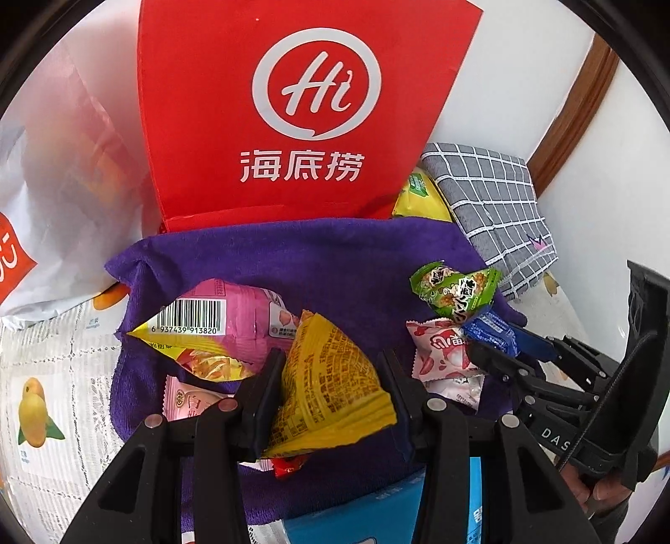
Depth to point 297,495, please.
It's 11.7 centimetres away.
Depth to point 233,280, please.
It's 20.3 centimetres away.
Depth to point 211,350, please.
It's 11.4 centimetres away.
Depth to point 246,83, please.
It's 10.7 centimetres away.
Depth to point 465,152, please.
It's 30.1 centimetres away.
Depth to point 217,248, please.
It's 19.7 centimetres away.
